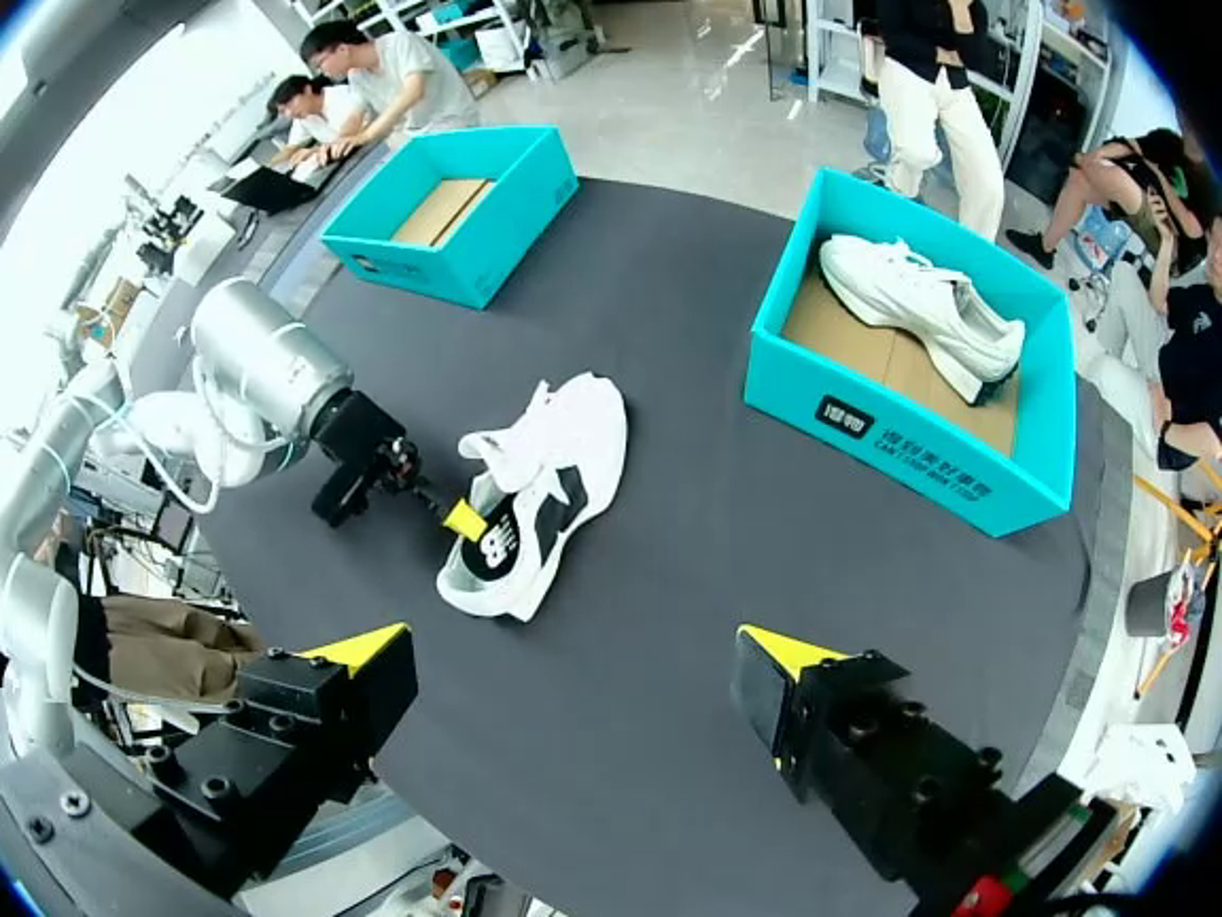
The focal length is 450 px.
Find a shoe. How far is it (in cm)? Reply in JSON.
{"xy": [554, 468], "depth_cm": 44.8}
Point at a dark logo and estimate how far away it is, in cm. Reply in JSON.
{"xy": [836, 414], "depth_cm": 37.8}
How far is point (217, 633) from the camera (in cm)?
115.9
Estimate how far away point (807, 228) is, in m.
0.404
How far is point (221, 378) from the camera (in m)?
0.337
